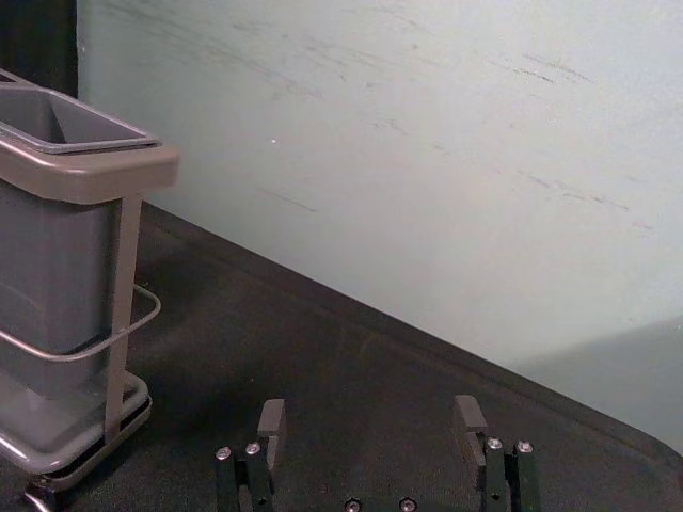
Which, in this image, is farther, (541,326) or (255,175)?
(255,175)

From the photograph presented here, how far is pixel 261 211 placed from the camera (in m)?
0.77

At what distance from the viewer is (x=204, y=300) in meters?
0.36

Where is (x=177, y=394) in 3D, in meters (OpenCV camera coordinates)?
(-0.106, 0.090, 0.273)

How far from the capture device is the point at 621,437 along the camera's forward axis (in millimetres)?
374

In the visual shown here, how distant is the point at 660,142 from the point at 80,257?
66.8cm

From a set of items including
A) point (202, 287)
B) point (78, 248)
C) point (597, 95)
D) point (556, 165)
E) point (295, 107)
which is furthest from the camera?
point (295, 107)

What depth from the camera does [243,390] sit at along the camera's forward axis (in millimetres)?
294

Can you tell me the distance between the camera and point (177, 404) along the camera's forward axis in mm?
266

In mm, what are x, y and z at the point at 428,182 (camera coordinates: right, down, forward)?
(138, -116, 661)

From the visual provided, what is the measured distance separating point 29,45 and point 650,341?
112.3cm

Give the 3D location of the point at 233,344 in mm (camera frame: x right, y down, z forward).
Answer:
(-84, 68, 329)

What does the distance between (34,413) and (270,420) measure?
5.92 inches

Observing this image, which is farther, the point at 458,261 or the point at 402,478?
the point at 458,261

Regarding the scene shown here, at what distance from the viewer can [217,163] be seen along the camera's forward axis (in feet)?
2.50

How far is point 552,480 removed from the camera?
31.1cm

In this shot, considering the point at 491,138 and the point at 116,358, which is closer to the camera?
the point at 116,358

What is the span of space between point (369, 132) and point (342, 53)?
123mm

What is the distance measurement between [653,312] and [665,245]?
4.16 inches

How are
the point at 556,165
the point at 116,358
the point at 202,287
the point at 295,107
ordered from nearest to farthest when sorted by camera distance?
the point at 116,358
the point at 202,287
the point at 556,165
the point at 295,107

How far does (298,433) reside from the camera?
0.910 ft

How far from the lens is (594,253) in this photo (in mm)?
623

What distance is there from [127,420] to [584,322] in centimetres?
66.6
